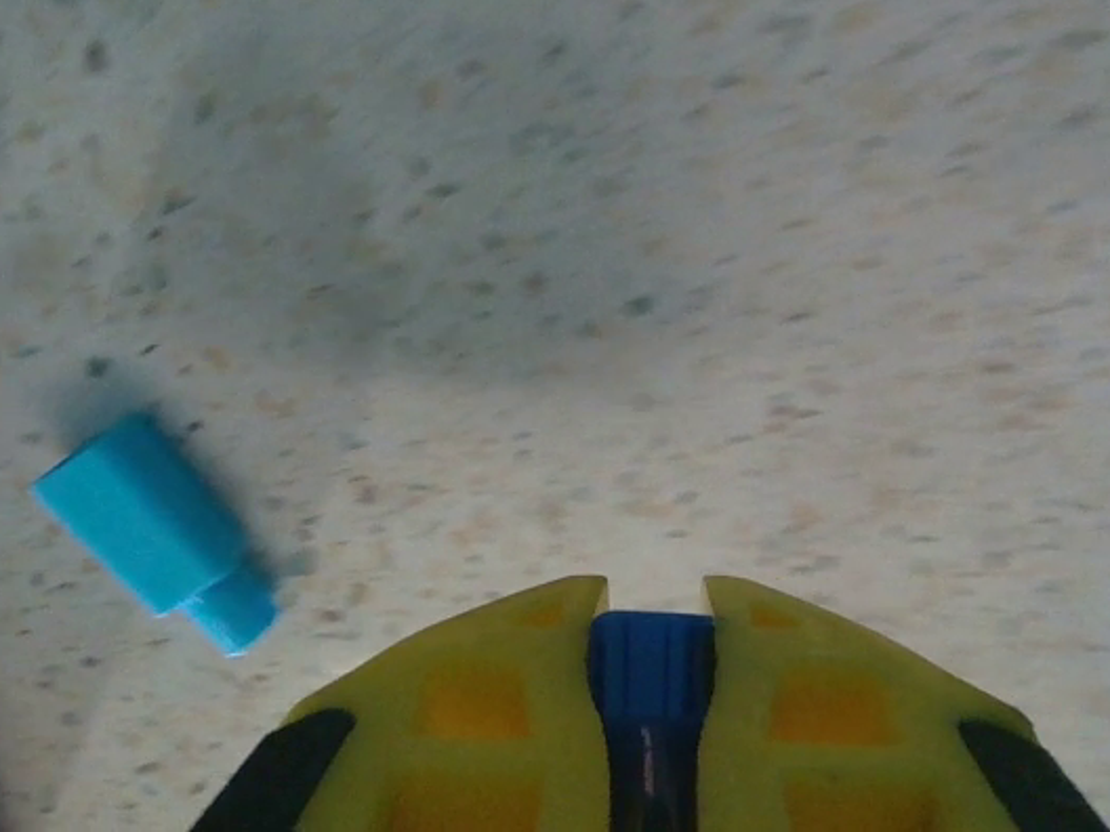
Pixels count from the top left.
the blue cap at pixel (129, 496) size along longest axis: 3.5 cm
the blue cap at pixel (129, 496) z-depth: 10.4 cm
